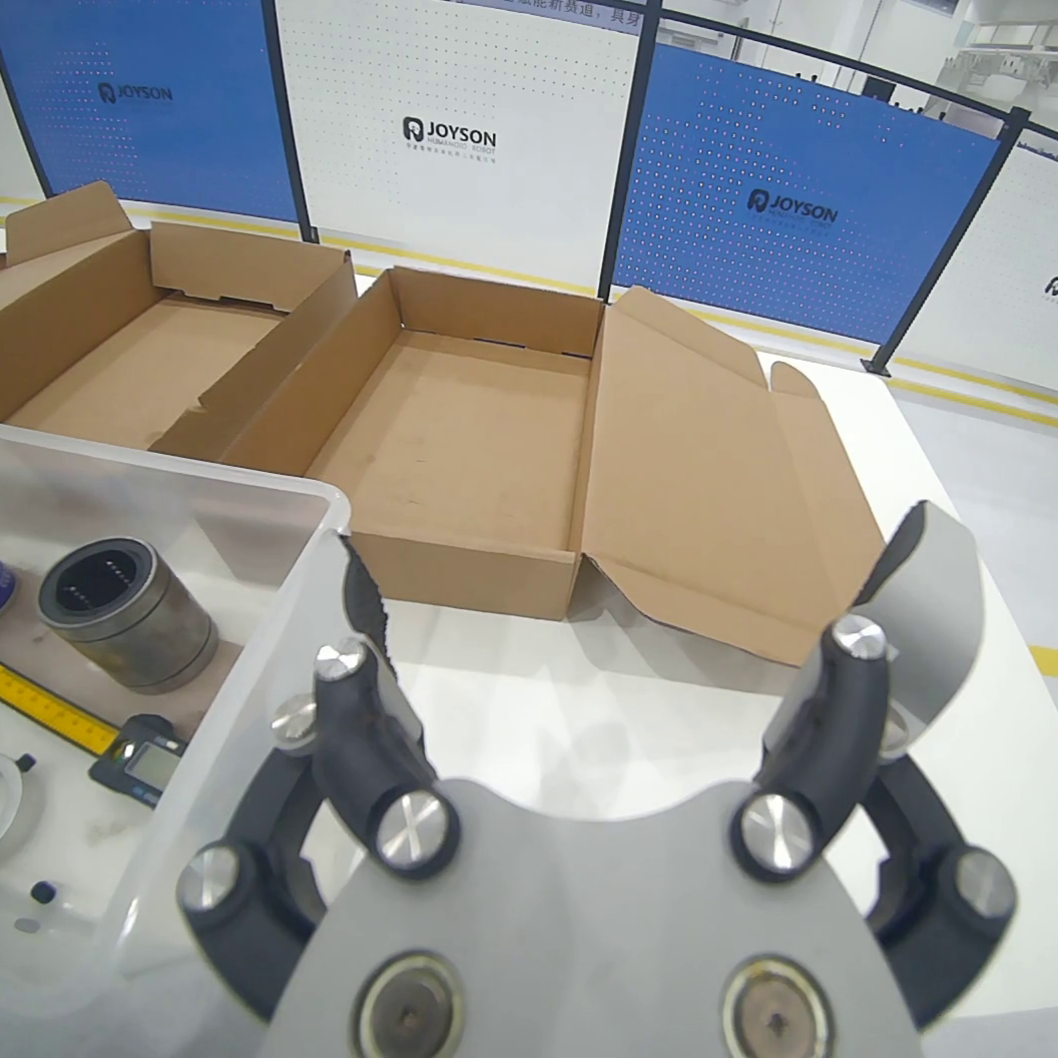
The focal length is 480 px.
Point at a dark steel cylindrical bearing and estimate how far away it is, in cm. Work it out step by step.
Location: (112, 596)
Endpoints: (88, 658), (173, 573)
Size in the image = √((173 − 88)² + (658 − 573)²) = 120 px
True size ≈ 5.5 cm
Distance = focal length × true size / size in the image = 480 × 5.5 / 120 = 22.0 cm
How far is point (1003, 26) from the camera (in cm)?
201.2
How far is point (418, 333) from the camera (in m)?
0.499
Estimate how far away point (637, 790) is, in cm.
25.0
